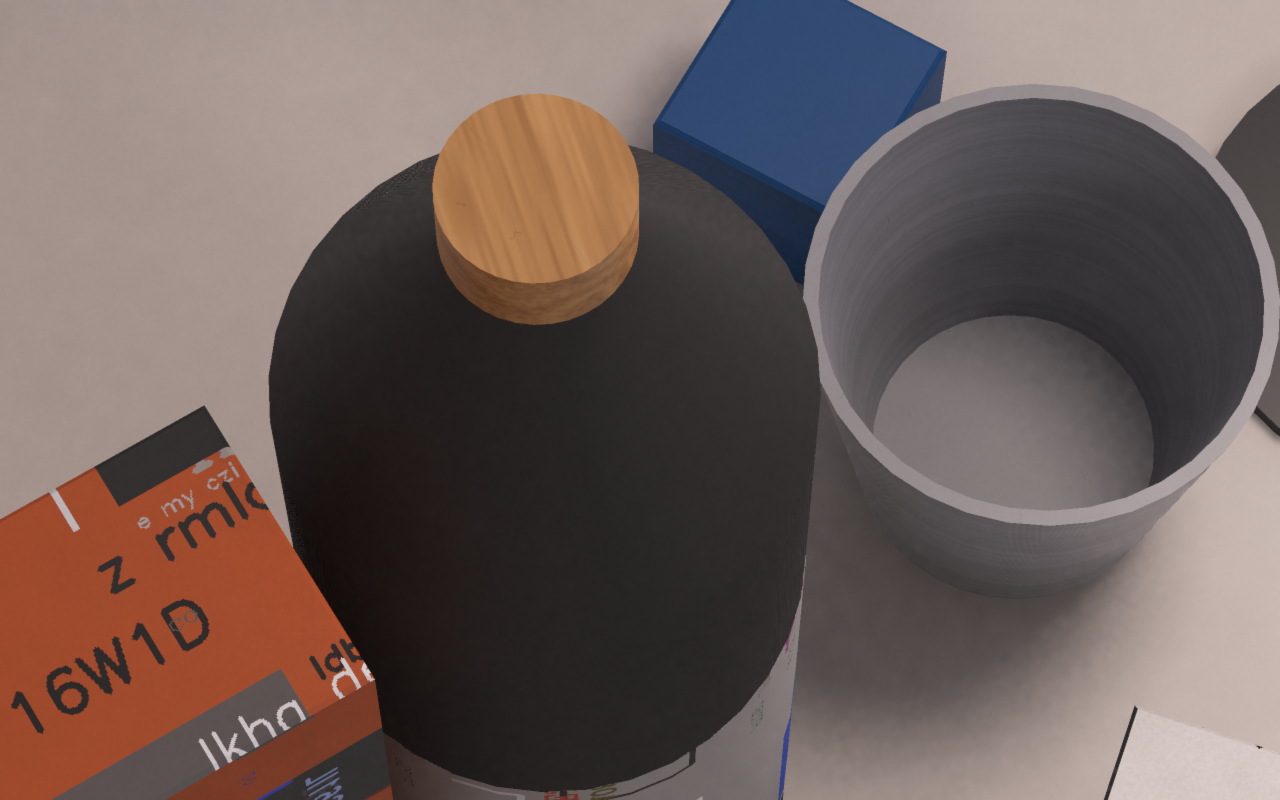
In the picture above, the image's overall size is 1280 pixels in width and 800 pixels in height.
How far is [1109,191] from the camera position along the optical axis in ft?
3.354

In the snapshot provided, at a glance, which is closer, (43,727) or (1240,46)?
(43,727)

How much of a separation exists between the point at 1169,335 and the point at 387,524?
0.940 feet

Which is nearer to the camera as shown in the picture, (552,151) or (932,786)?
(552,151)

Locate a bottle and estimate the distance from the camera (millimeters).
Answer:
(556, 465), 778 millimeters

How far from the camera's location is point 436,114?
42.92 inches

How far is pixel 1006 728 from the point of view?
3.416 ft

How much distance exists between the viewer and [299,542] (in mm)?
835

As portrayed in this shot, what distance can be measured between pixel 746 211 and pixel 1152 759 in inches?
6.10

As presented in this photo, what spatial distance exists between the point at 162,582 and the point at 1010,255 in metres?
0.328

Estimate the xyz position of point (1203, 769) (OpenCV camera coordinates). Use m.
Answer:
(0.107, 0.070, 0.972)

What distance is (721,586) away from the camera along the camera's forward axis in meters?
0.806

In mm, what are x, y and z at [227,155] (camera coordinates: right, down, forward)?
(-87, -52, 1087)

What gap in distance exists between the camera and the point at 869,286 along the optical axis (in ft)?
3.370

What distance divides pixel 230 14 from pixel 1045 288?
0.608 feet

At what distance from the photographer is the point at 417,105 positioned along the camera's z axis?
1.091m

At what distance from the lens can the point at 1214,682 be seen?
3.427 ft

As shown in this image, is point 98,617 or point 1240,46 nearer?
point 98,617
